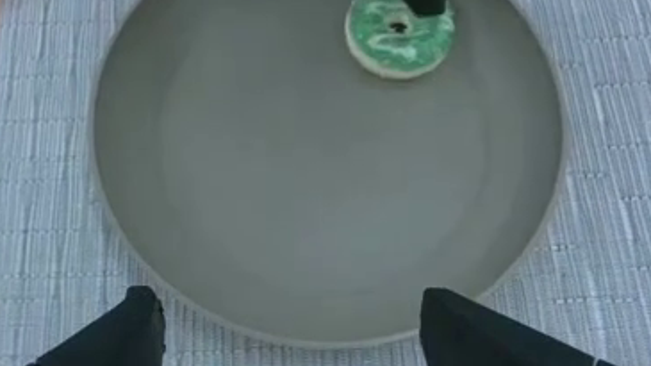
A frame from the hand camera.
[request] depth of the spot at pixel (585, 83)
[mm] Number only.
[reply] 292
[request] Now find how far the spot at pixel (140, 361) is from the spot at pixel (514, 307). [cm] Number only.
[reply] 20.1
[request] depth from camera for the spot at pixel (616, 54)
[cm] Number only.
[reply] 29.9
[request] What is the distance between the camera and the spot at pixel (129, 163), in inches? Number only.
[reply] 9.5
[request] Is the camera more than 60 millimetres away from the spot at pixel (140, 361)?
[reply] yes
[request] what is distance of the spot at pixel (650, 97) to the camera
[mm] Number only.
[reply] 292
